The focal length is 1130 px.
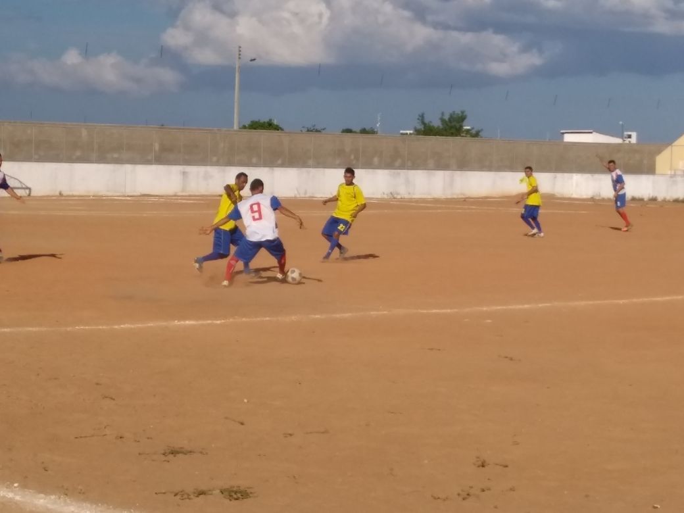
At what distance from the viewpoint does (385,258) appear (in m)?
20.2

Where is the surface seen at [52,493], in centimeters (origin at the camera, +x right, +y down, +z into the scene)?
(-156, 127, 605)

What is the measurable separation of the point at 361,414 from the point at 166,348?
10.0 ft

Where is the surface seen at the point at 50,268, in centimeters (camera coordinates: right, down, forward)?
(-452, 18, 1744)

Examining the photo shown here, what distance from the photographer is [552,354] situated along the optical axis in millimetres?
10664

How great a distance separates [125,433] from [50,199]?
115ft

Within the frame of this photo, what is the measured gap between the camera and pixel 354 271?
17953 millimetres

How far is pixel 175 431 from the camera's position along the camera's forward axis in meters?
7.49

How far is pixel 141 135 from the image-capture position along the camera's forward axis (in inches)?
1842

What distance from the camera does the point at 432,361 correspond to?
1020cm

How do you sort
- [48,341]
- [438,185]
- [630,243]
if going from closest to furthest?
[48,341] → [630,243] → [438,185]

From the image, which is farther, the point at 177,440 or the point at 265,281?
the point at 265,281

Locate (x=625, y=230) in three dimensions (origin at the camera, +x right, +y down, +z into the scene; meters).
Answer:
(7.25, -0.67, 28.83)

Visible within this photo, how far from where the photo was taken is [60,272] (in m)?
16.9

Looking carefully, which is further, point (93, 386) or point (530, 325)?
point (530, 325)

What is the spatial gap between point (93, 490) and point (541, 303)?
9248 mm

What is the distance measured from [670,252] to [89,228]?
42.9ft

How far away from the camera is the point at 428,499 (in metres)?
6.12

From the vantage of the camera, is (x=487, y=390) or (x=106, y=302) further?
(x=106, y=302)

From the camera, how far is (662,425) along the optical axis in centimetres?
788

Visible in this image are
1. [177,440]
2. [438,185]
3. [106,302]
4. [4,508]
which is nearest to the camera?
[4,508]

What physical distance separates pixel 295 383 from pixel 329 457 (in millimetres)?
2176

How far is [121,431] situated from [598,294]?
9477 mm
